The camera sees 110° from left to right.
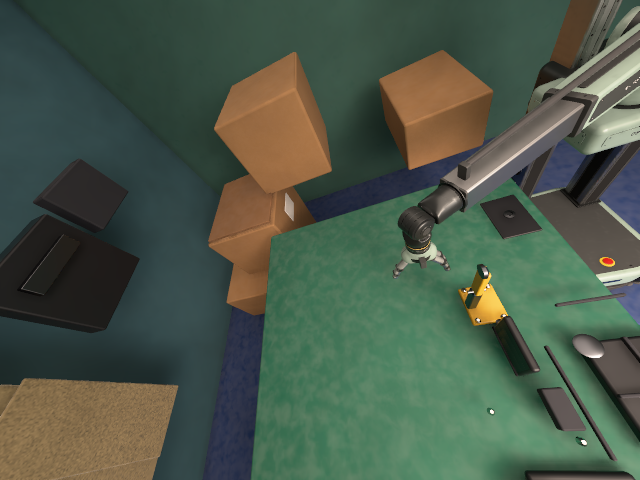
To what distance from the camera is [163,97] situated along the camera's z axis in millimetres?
1589

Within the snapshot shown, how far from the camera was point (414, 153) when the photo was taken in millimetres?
1128

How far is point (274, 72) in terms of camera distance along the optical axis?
119.6 cm

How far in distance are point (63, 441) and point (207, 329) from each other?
3.295ft

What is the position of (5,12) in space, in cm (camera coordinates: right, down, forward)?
(-159.7, -115.5, 114.4)

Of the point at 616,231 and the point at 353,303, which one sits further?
the point at 616,231

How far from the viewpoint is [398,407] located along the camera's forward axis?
675 mm

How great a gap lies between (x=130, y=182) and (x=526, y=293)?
7.047 ft

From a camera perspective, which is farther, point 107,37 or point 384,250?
point 107,37

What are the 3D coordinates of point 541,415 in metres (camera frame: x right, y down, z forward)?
(0.553, 0.438, 0.563)

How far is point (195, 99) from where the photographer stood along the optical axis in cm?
161.1

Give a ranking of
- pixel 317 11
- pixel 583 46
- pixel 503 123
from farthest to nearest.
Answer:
pixel 503 123 > pixel 317 11 > pixel 583 46

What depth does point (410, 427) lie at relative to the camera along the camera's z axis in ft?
2.105

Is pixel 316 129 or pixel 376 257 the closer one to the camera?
pixel 376 257

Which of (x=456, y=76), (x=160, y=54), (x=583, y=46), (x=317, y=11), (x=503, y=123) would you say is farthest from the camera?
(x=503, y=123)

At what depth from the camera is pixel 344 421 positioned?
0.707 m

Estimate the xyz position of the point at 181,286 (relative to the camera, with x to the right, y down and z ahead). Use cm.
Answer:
(-101.6, 34.1, 165.3)

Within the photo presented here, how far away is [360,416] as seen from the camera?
2.291 ft

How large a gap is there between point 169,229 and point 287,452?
1.599 m

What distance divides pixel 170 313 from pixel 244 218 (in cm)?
84.4

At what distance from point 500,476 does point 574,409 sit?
0.764 feet

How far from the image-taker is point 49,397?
75.7 cm

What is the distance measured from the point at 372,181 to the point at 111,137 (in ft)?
6.723
